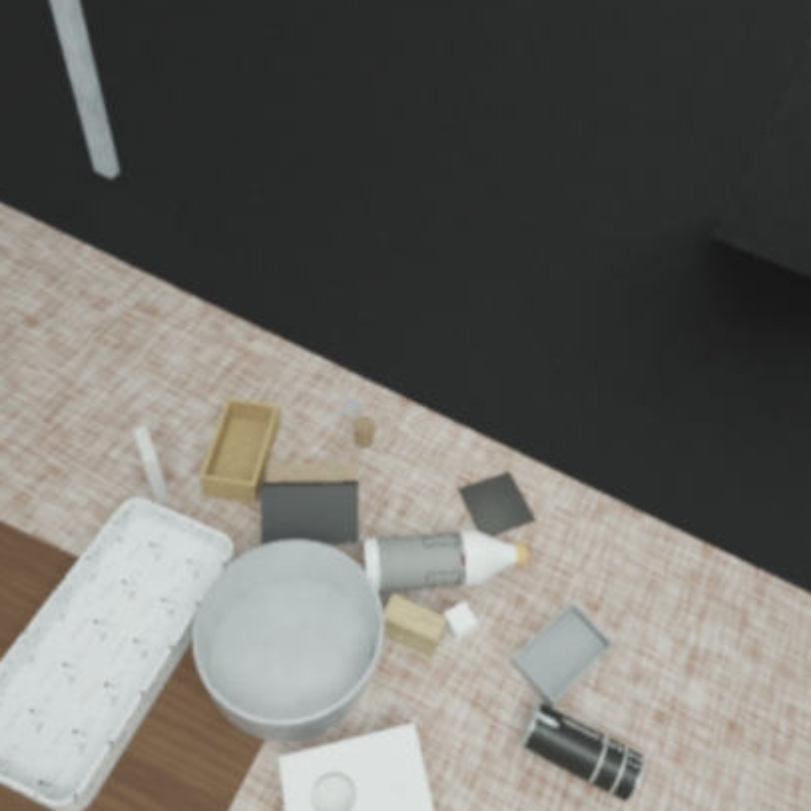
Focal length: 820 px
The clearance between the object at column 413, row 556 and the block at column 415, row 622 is 0.016 metres.
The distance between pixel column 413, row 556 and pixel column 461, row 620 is 0.096 metres.
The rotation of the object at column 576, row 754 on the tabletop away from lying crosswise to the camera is 27°.
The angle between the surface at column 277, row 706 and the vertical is 90°.
